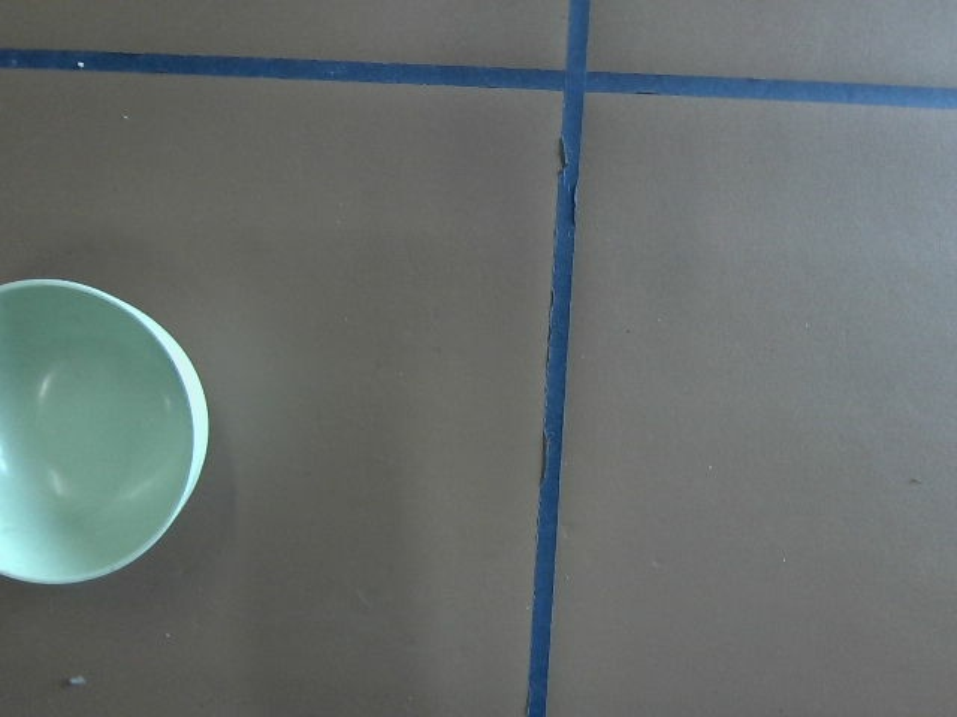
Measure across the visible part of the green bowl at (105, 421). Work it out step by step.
True span: about 12.7 cm
Opposite edges: (103, 293), (103, 574)
Span in pixels = 574 - 293 = 281 px
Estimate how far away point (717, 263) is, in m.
0.354
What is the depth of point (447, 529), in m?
0.363
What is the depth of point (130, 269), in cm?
36.0
